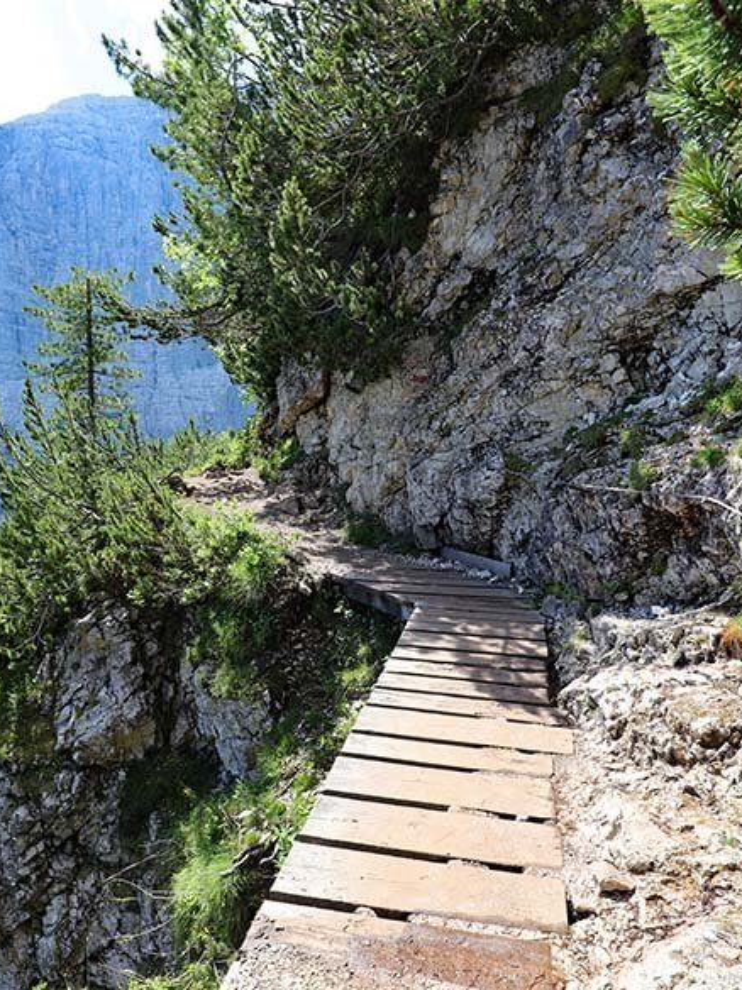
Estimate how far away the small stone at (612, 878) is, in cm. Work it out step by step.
Opposite edges: (596, 883), (636, 883)
Real span ~ 20.1 cm
Span in the image = 636 - 596 = 40 px
Focal length ~ 610 px
Depth = focal length * real span / span in the image = 610 * 20.1 / 40 = 306.5 cm
